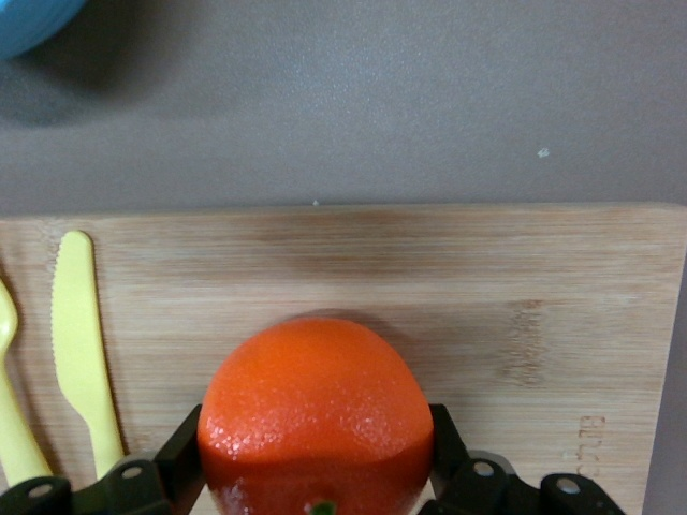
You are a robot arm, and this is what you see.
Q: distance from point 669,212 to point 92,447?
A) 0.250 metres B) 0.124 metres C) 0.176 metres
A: A) 0.250 metres
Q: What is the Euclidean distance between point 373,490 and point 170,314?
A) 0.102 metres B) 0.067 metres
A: A) 0.102 metres
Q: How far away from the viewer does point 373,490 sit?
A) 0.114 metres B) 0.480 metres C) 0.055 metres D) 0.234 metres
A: A) 0.114 metres
